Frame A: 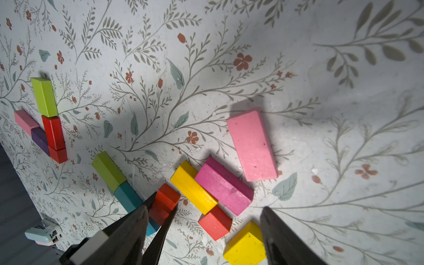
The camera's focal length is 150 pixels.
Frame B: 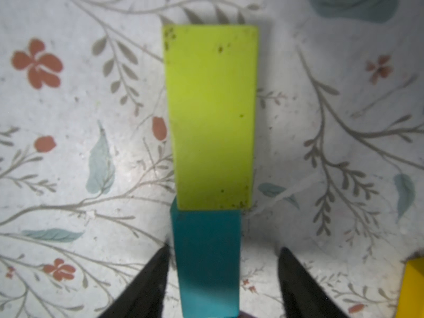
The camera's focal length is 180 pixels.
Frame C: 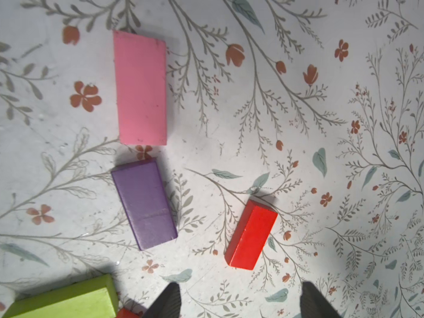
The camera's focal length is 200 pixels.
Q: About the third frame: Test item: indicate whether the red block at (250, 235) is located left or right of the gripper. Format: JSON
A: {"estimate": "right"}
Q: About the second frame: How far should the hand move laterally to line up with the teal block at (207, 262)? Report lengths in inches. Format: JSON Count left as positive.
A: {"left_in": 0.3}
